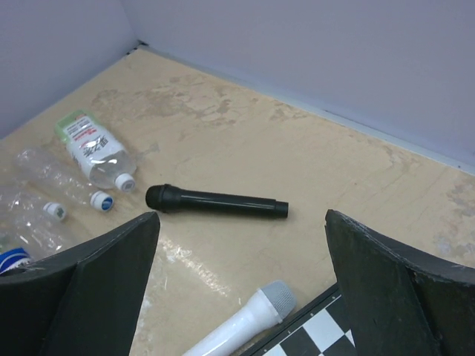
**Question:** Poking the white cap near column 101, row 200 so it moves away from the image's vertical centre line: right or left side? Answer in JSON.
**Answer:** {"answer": "right"}

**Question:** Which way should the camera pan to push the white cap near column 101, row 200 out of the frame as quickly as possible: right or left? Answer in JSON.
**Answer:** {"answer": "right"}

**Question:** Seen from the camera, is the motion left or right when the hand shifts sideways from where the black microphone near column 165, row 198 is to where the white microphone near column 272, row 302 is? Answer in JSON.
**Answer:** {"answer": "right"}

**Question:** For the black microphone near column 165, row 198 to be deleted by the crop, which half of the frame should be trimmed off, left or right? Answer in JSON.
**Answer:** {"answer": "left"}

